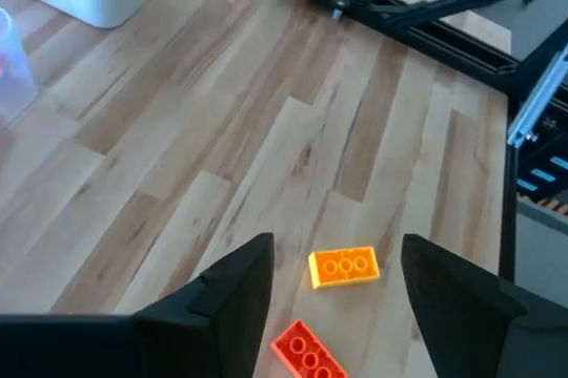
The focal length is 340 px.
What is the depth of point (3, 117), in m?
0.32
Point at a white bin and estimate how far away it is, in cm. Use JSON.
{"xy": [5, 93], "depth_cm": 30.8}
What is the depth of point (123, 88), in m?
0.38
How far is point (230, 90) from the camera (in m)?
0.41
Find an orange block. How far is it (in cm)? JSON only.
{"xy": [342, 267], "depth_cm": 32.9}
